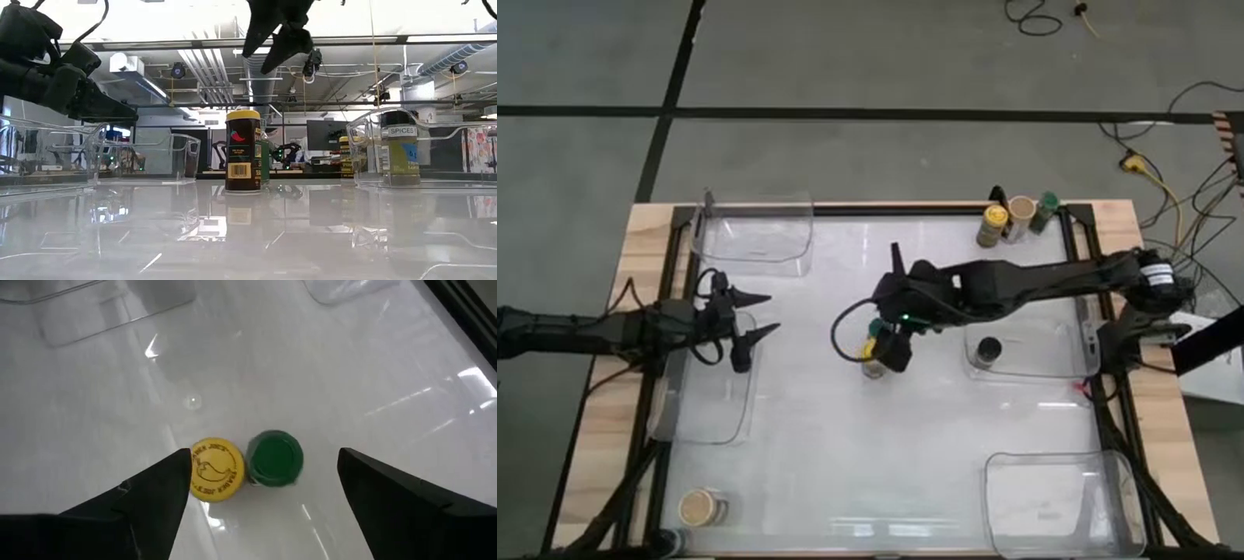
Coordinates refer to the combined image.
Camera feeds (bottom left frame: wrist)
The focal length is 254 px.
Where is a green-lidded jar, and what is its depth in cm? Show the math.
Position in the image: (275, 459)
Opposite edges: (245, 458), (303, 458)
Apparent size = 303 - 245 = 58 px
Actual size ≈ 4.6 cm
Depth = focal length * actual size / apparent size = 254 * 4.6 / 58 = 20.1 cm
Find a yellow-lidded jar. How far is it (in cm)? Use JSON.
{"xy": [215, 469], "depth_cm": 19.4}
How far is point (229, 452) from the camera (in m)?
0.198
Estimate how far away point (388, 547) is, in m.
0.077
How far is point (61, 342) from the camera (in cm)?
34.9
